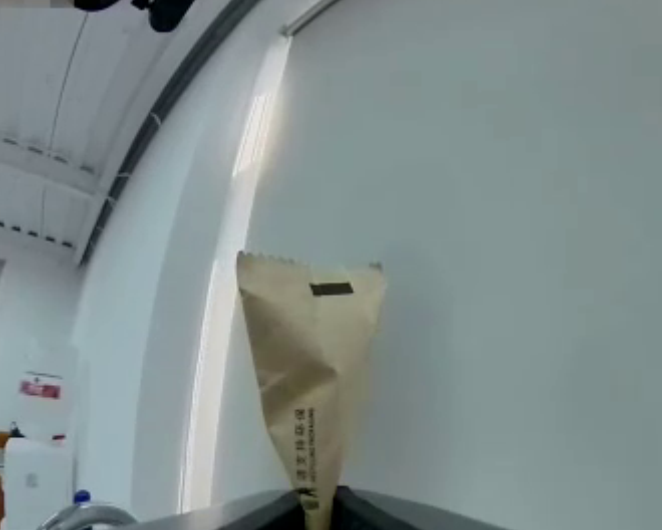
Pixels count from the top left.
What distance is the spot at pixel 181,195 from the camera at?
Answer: It's about 64.5 centimetres away.
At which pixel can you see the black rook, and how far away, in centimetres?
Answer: No black rook in view, so I can't say.
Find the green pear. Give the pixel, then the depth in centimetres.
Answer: I can't spot any green pear.
